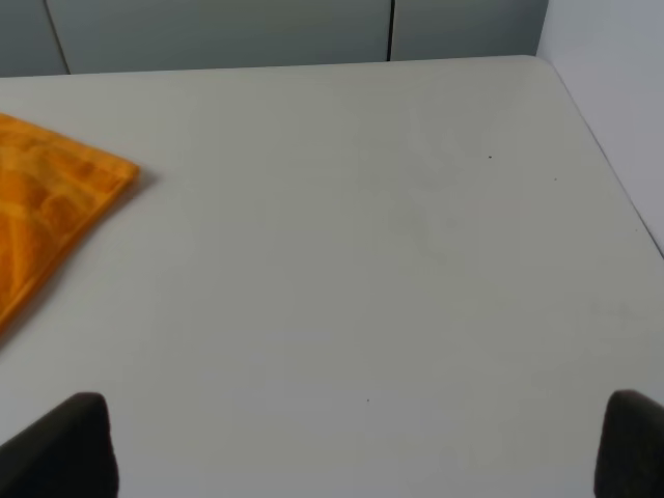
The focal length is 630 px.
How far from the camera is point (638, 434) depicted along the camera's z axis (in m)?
0.111

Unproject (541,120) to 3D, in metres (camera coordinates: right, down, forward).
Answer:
(0.189, -0.119, 0.583)

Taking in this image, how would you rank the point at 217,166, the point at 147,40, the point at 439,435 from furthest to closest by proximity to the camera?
the point at 147,40, the point at 217,166, the point at 439,435

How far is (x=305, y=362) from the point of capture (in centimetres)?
40.4

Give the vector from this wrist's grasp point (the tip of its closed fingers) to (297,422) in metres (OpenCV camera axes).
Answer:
(-0.024, 0.072, 0.255)

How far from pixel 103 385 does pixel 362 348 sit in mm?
163

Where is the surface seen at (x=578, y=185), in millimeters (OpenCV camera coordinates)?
(201, -54, 525)

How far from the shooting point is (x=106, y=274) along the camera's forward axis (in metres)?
0.450

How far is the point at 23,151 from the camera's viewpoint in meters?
0.526

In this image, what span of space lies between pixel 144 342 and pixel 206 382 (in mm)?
53

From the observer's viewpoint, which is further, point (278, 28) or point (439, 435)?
point (278, 28)

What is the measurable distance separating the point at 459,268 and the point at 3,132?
400 mm

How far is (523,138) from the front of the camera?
0.565 meters

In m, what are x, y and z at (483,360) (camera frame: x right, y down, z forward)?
(0.096, 0.070, 0.405)

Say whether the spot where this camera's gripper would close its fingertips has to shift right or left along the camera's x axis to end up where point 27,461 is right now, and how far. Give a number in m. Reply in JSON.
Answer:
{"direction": "left", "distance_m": 0.049}

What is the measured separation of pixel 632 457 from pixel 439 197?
0.407 meters

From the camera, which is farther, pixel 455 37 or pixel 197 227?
pixel 455 37

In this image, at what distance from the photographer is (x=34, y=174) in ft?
1.662

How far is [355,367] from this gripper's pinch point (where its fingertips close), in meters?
0.285

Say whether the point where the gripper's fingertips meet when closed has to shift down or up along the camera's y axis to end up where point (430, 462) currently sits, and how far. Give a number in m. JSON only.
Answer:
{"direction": "down", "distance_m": 0.089}

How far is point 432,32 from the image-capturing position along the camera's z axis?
75.0 centimetres

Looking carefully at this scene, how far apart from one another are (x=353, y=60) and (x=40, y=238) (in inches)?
17.49

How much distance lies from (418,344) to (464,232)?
11.3cm

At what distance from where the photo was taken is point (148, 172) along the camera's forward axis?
1.709ft

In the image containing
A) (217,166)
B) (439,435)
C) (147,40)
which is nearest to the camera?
(439,435)

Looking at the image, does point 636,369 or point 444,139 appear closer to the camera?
point 636,369

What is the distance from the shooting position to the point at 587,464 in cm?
36.0
